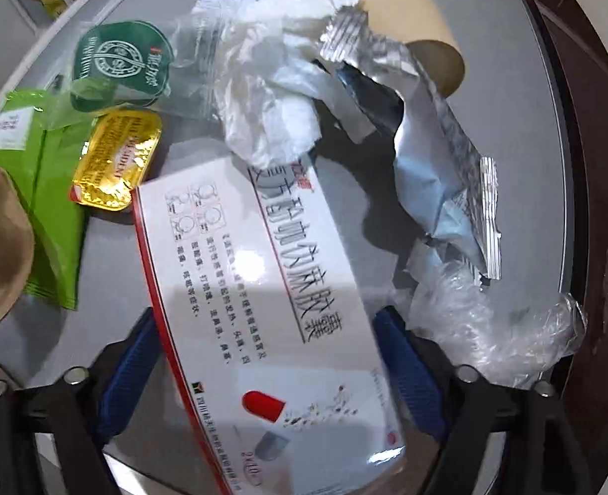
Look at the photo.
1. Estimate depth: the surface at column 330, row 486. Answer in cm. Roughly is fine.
9 cm, roughly.
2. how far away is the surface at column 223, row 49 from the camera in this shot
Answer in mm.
The camera is 87 mm from the surface at column 223, row 49.
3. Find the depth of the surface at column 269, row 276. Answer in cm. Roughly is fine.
Looks like 10 cm.
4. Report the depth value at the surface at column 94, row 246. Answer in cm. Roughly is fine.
12 cm.
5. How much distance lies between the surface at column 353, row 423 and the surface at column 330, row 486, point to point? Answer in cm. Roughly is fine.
I'd say 3 cm.
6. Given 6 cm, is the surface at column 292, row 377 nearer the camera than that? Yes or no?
no
